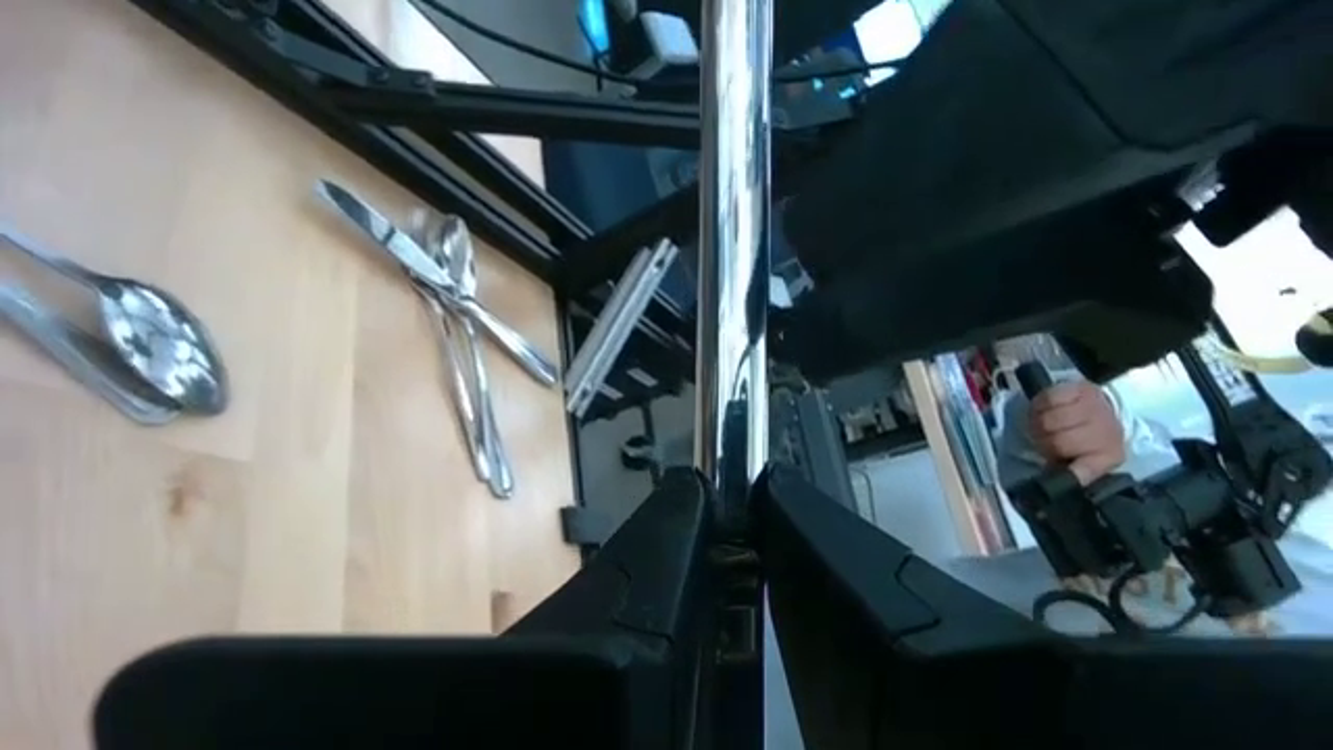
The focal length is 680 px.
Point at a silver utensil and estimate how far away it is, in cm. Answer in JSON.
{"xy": [367, 219], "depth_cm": 37.5}
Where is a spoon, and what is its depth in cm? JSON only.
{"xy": [155, 332], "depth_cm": 25.6}
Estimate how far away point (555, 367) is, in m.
0.504
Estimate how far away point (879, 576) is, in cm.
6.8
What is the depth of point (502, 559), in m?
0.393
